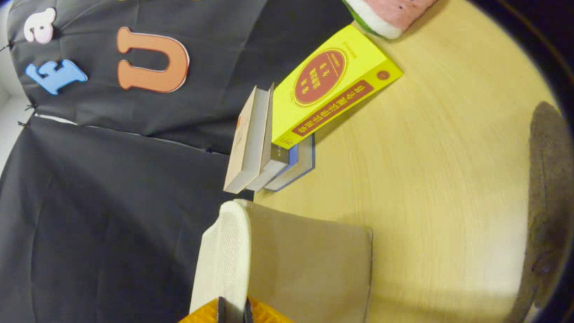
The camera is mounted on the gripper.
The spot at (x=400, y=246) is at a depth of 196 millimetres.
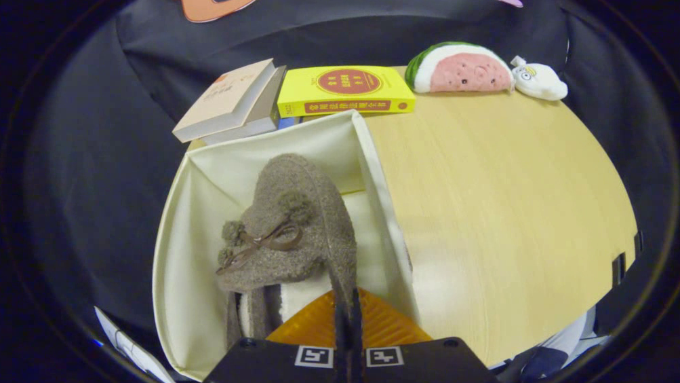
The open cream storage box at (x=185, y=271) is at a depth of 149 millimetres.
